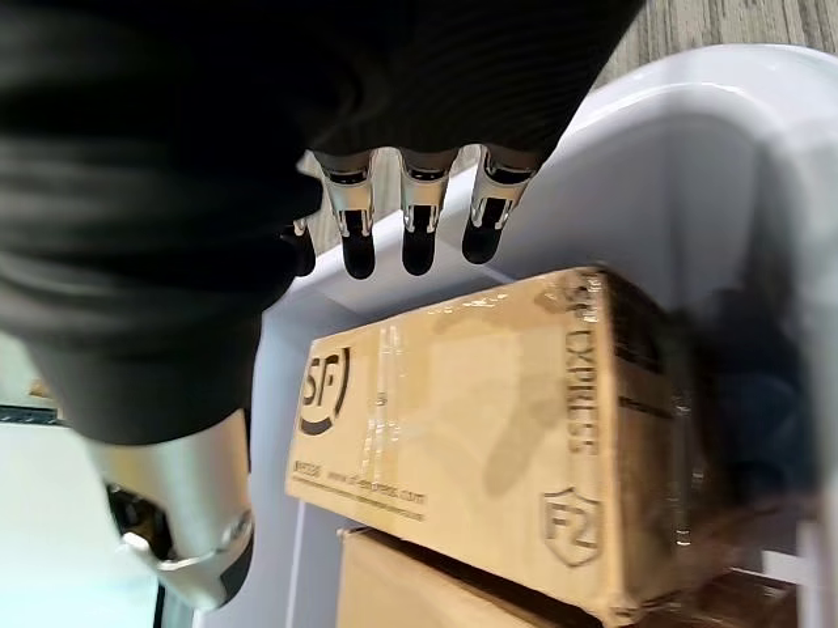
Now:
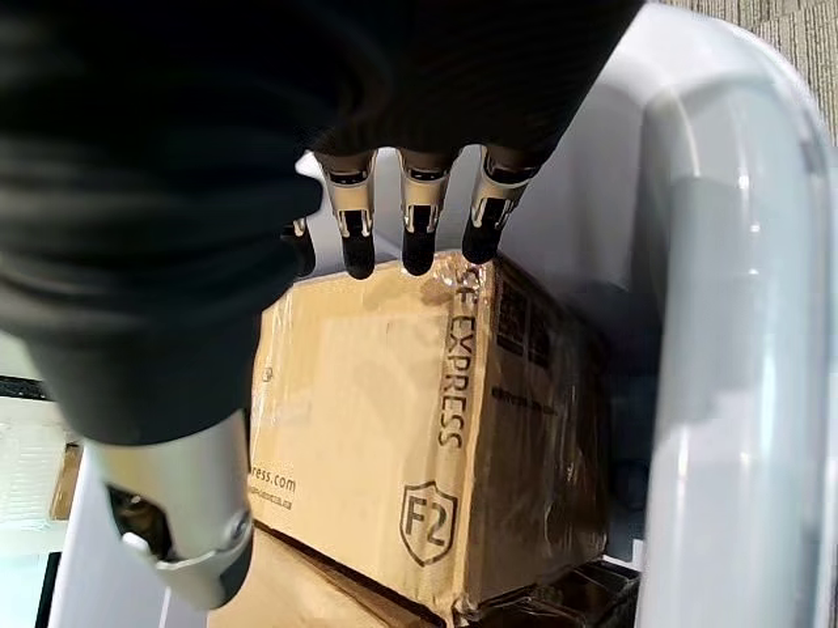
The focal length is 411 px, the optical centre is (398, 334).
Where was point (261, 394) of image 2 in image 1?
[376, 417]
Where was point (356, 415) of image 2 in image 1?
[479, 430]
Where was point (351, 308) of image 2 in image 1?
[458, 331]
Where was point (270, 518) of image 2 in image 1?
[400, 530]
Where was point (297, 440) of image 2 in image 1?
[420, 457]
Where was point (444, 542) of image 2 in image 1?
[593, 544]
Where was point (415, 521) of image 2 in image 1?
[557, 526]
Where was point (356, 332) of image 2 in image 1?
[468, 353]
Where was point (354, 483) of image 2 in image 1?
[485, 494]
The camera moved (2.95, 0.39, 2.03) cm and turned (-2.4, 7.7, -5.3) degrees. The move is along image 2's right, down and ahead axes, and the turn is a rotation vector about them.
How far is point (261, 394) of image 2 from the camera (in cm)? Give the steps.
In image 1: (376, 417)
Lens distortion: small
With the camera's turn undone = (376, 417) rotated by (2.4, -7.7, 5.3) degrees = (313, 396)
Disparity in x = 313 - 261 = 52 px
Pixels from centre = 313 - 398 = -85 px
Depth = (focal length * move right - pixels from centre * move ahead) / disparity = (411 * 2.95 - (-85) * 2.03) / 52 = (1212.45 - (-172.55)) / 52 = 1385 / 52 = 26.6 cm
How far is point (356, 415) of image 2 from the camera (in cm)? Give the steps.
In image 1: (479, 430)
Lens distortion: small
With the camera's turn undone = (479, 430) rotated by (2.4, -7.7, 5.3) degrees = (414, 415)
Disparity in x = 414 - 356 = 58 px
Pixels from centre = 414 - 398 = 16 px
Depth = (focal length * move right - pixels from centre * move ahead) / disparity = (411 * 2.95 - 16 * 2.03) / 58 = (1212.45 - 32.48) / 58 = 1179.97 / 58 = 20.3 cm
